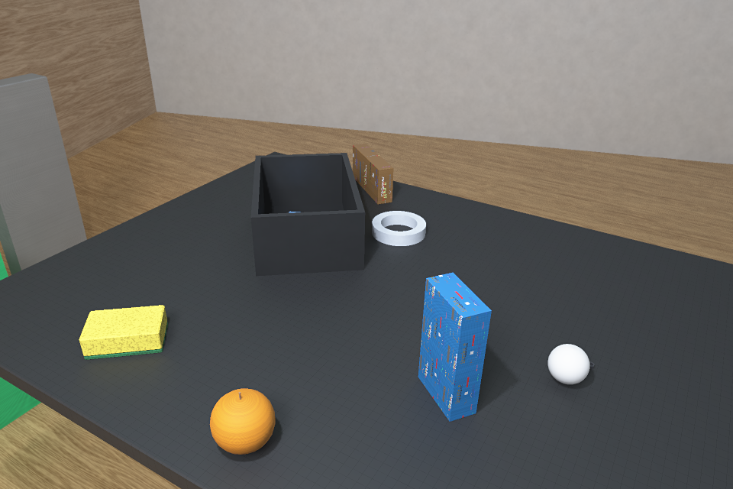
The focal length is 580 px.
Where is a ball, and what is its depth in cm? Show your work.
Pixel: (569, 364)
Endpoints: (554, 349), (583, 379)
Apparent size = √((583 − 554)² + (379 − 349)²) = 42 px
Real size ≈ 5.5 cm
Distance from the camera = focal length × real size ÷ apparent size = 580 × 5.5 ÷ 42 = 76.0 cm
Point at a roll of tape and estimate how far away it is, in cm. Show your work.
Pixel: (395, 235)
Endpoints: (372, 228), (425, 228)
Apparent size = 425 − 372 = 53 px
Real size ≈ 10.9 cm
Distance from the camera = focal length × real size ÷ apparent size = 580 × 10.9 ÷ 53 = 119.3 cm
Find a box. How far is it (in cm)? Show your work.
Pixel: (453, 344)
Endpoints: (448, 419), (460, 279)
Apparent size = √((460 − 448)² + (419 − 279)²) = 141 px
Real size ≈ 18.7 cm
Distance from the camera = focal length × real size ÷ apparent size = 580 × 18.7 ÷ 141 = 76.9 cm
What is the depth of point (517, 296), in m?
1.029
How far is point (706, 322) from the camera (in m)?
0.972
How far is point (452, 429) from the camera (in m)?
0.758
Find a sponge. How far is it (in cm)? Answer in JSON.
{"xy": [124, 332], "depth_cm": 85.8}
